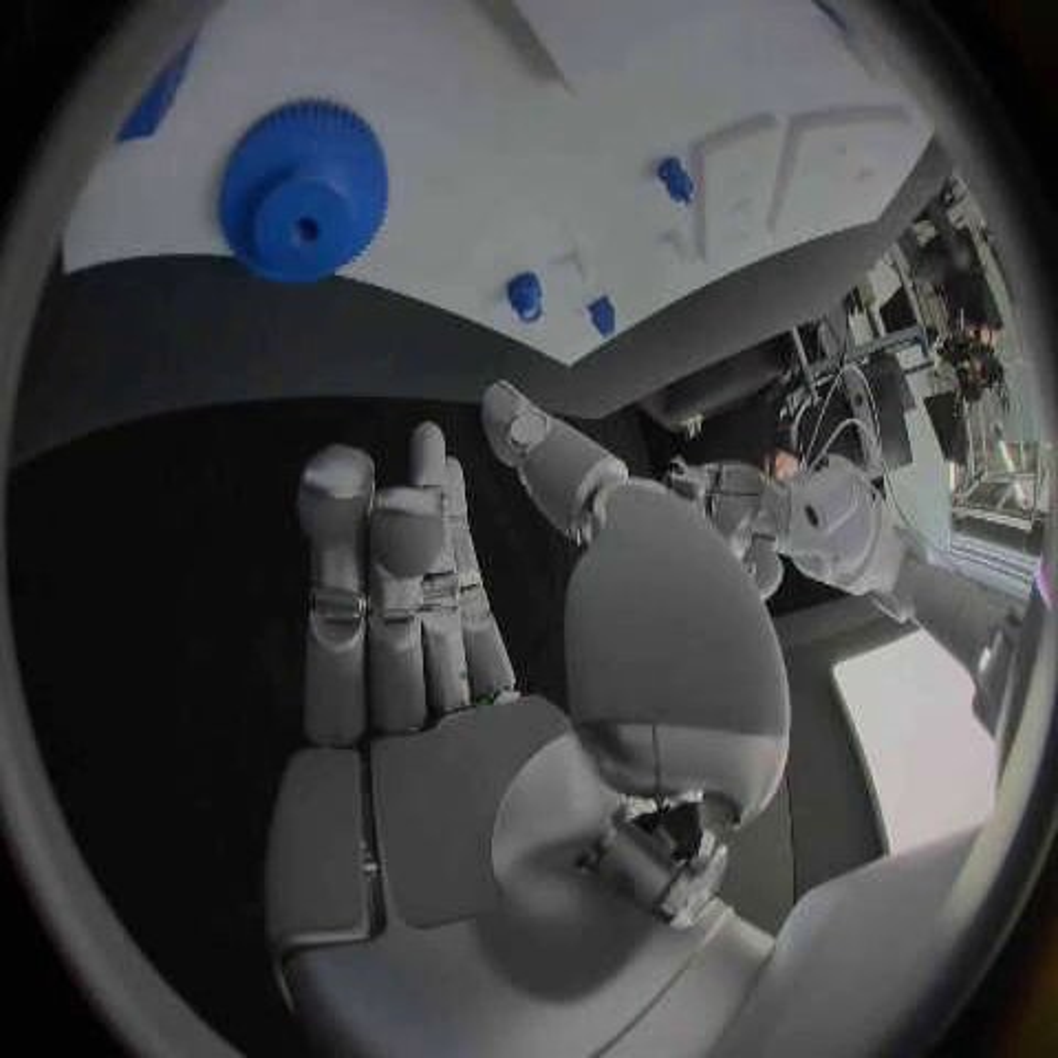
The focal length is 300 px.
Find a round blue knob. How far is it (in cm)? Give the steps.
Location: (523, 292)
Edges: (524, 274), (524, 320)
Size in the image = 320 - 274 = 46 px
True size ~ 2.4 cm
Distance from the camera = focal length * true size / size in the image = 300 * 2.4 / 46 = 15.7 cm
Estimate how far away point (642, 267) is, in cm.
18.3
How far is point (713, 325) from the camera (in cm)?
33.9
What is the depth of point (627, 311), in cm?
24.4
